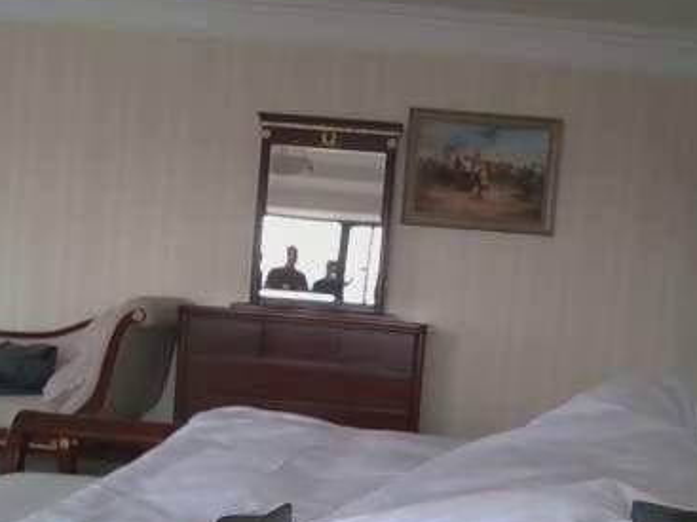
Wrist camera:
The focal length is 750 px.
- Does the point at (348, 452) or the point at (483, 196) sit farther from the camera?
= point at (483, 196)
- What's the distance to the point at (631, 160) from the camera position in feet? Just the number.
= 12.7
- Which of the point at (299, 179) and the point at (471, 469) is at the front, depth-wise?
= point at (471, 469)
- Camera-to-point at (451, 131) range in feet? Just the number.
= 13.0
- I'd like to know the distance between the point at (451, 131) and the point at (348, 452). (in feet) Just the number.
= 8.7
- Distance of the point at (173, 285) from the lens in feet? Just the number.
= 13.4
